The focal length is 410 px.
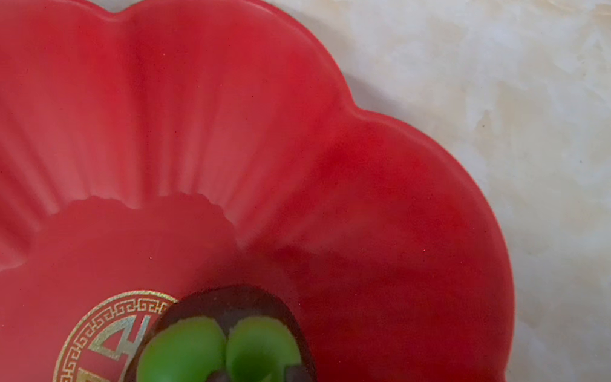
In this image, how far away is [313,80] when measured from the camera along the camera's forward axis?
0.143 metres

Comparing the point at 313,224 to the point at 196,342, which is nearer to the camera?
the point at 196,342

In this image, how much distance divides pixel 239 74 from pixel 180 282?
0.265 feet

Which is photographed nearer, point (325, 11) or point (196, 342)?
point (196, 342)

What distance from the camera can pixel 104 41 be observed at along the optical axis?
0.432 feet

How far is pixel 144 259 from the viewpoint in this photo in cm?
16.0

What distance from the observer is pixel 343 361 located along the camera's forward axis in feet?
0.531

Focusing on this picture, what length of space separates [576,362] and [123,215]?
202 mm

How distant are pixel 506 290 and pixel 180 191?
0.400 feet

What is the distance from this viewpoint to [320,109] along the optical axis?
14.5cm

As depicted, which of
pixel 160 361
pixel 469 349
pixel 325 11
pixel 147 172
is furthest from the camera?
pixel 325 11

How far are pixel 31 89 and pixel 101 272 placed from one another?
0.070 meters

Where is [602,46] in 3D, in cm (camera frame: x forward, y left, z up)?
(23.8, -15.8, 7.4)

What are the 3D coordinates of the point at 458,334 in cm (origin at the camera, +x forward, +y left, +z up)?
(14.1, -4.8, -4.2)

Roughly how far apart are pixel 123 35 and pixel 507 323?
0.152m

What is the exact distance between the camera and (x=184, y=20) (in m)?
0.135

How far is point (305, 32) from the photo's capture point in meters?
0.140

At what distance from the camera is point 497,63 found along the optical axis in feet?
0.724

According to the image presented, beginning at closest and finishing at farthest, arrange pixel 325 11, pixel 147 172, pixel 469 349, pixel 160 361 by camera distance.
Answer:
1. pixel 160 361
2. pixel 469 349
3. pixel 147 172
4. pixel 325 11

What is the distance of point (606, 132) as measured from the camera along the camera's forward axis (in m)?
0.226

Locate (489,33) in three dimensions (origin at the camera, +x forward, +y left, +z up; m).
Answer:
(0.224, -0.095, 0.078)

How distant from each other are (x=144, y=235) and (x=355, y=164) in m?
0.088
